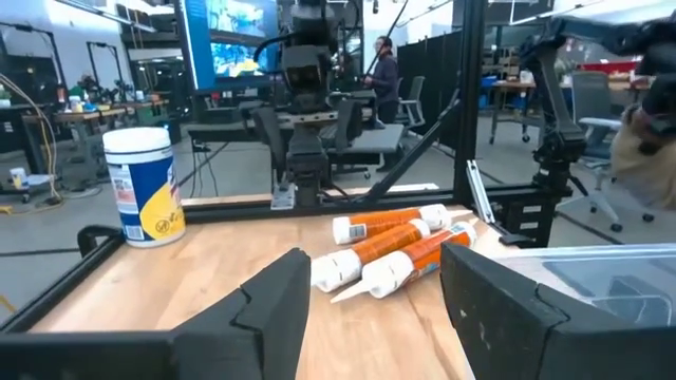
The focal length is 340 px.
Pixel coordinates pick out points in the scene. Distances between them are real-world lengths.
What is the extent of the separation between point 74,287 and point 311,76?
0.47 m

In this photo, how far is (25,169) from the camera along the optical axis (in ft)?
12.25

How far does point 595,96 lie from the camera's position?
276.4 cm

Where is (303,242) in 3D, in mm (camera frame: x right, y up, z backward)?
(-70, -91, -642)

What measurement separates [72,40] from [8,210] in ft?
8.57

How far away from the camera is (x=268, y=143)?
1.457 feet

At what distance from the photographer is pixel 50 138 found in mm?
3812

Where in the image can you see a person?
(382, 70)

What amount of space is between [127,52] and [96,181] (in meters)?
2.27

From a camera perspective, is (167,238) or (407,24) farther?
(407,24)

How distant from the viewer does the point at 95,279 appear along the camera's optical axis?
1.760ft

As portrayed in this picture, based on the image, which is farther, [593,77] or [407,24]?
[407,24]

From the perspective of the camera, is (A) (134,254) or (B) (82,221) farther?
(B) (82,221)

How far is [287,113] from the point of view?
464mm

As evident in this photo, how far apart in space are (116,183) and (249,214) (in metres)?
0.26

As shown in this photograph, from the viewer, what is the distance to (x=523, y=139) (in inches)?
207.03

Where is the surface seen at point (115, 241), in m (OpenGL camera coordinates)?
(-0.421, -0.089, -0.633)

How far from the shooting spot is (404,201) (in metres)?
0.79
